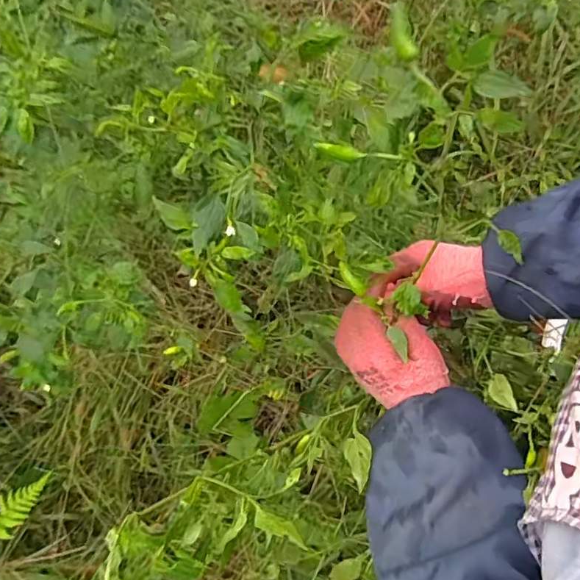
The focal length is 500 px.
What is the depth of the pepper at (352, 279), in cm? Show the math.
Edge pixels: (338, 263), (365, 293)
True span ≈ 3.1 cm
Span in the image = √((365 − 338)² + (293 − 263)²) = 40 px
Distance = focal length × true span / span in the image = 500 × 3.1 / 40 = 38.8 cm
